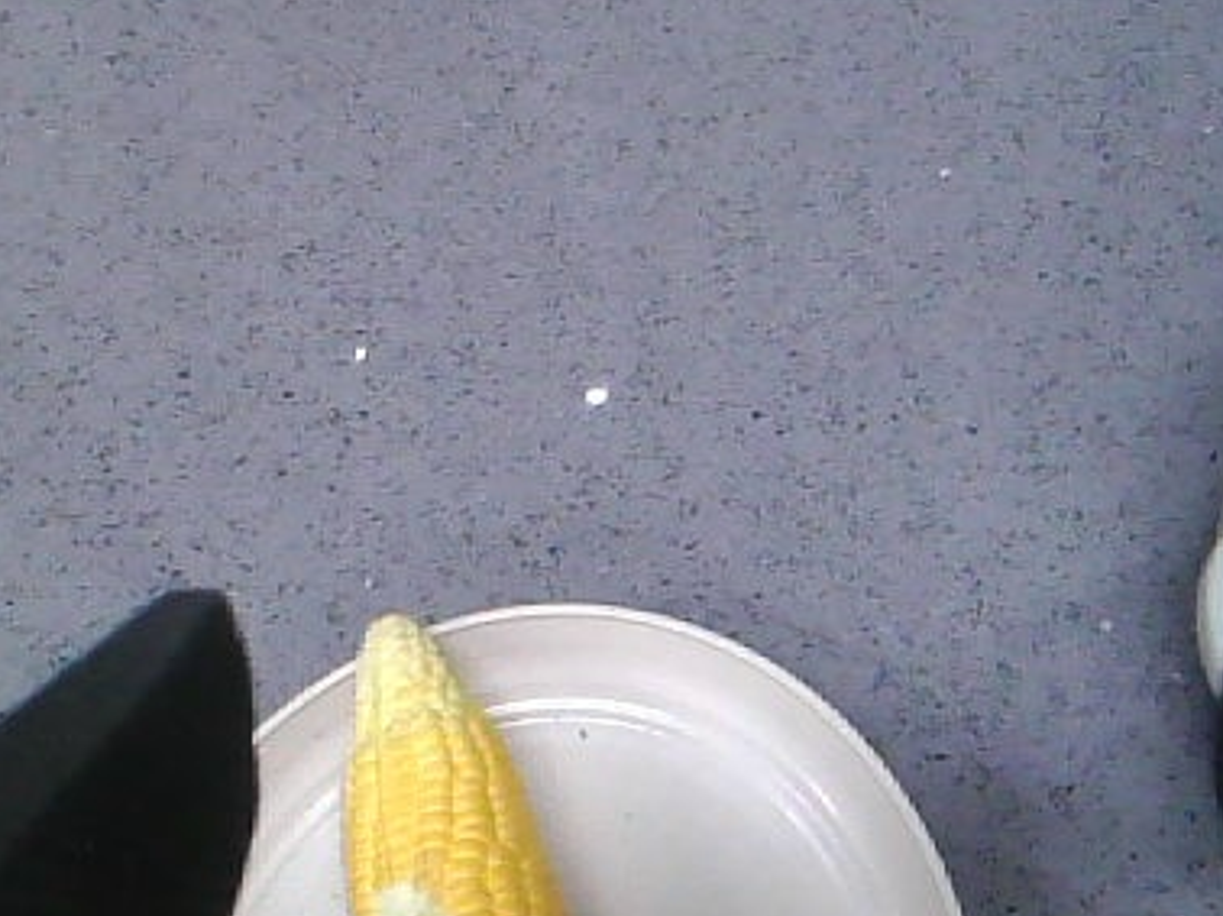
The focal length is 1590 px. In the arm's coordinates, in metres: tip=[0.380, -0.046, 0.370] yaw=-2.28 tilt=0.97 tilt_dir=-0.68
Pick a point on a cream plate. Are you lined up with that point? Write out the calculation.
Cream plate: pixel (752, 872)
Where the gripper would land if lowered straight down: below the image
Offset right in the image ≈ -0.002 m
Offset up in the image ≈ 0.052 m
Image right, in the arm's axes = (cos(yaw), sin(yaw)) = (cos(-2.28), sin(-2.28)) = (-0.651, -0.759)
Image up, in the arm's axes = (-sin(yaw), cos(yaw)) = (0.759, -0.651)
Move = offset right × image right + offset up × image up = -0.002 × (-0.651, -0.759) + 0.052 × (0.759, -0.651) = (0.041, -0.032) m
Goal = tip + move = (0.380, -0.046) + (0.041, -0.032) = (0.421, -0.078) m
Distance to move = √(0.041² + (-0.032)²) = 0.052 m
Lined up (within 0.02 m)? 0.052 ≥ 0.02, so no
